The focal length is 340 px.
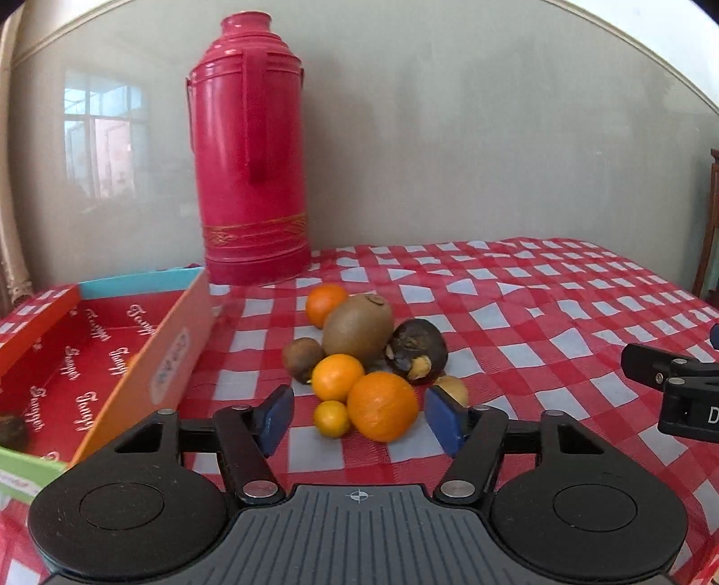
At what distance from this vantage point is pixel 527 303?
321 mm

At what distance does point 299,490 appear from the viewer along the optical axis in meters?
0.061

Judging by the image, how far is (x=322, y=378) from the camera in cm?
19.5

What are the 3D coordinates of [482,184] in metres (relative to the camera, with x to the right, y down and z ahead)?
(0.214, -0.220, 0.525)

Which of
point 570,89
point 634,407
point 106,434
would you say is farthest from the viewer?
point 570,89

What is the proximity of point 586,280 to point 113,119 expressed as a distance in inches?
30.88

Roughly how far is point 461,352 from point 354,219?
0.337 meters

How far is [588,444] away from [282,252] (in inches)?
14.66

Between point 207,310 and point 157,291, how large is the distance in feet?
0.208

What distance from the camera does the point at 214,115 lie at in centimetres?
30.2

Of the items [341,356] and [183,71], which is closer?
[341,356]

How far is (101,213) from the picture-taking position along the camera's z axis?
1.460 ft

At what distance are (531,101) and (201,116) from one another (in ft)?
1.791

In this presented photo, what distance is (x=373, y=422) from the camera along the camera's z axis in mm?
163

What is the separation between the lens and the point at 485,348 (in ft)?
0.840

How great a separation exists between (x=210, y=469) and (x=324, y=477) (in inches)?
2.48

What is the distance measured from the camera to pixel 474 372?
9.06 inches

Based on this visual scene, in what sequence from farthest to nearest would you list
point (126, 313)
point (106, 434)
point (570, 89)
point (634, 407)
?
point (570, 89), point (126, 313), point (634, 407), point (106, 434)

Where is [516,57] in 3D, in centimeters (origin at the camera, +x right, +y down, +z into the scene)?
(28.2, -45.6, 42.6)

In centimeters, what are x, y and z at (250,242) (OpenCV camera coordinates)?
(-12.7, -7.9, 36.9)

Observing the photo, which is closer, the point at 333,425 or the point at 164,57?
the point at 333,425

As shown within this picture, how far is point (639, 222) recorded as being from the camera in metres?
0.596

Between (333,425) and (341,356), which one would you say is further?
(341,356)
